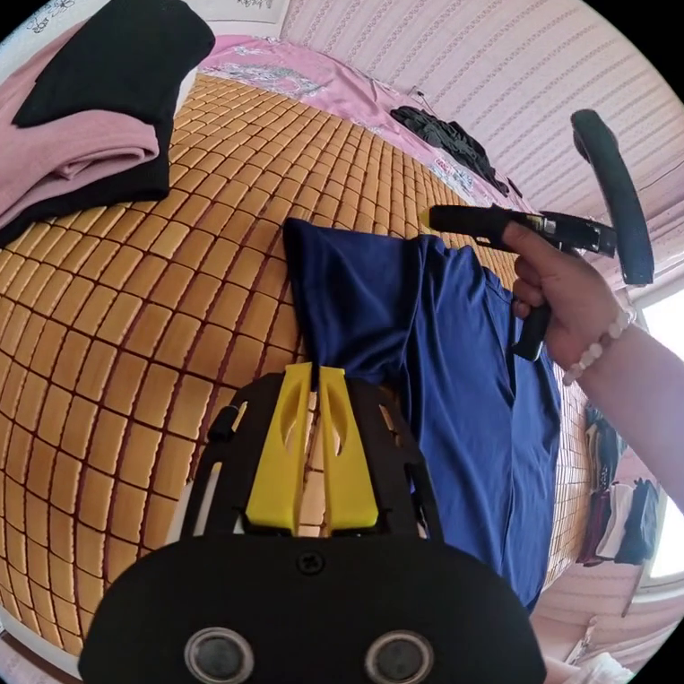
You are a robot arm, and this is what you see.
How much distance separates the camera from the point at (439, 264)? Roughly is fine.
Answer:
It's 14 in away.
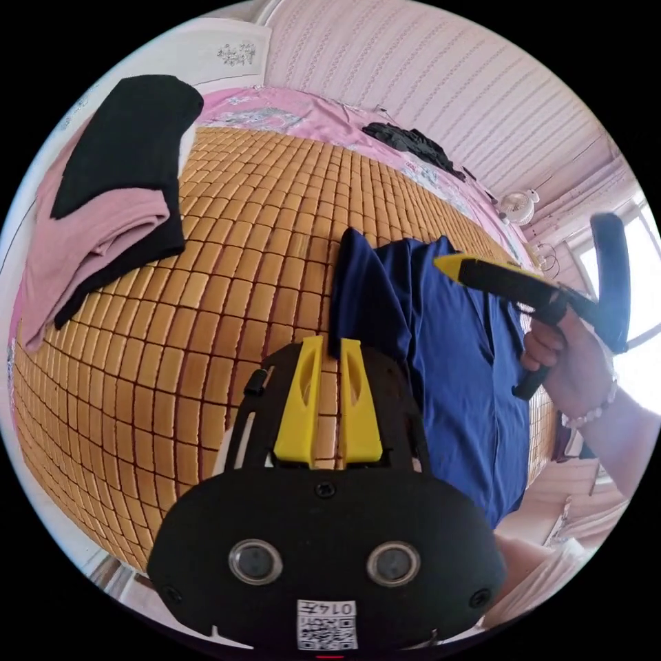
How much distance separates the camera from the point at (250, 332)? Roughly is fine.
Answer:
It's 8 in away.
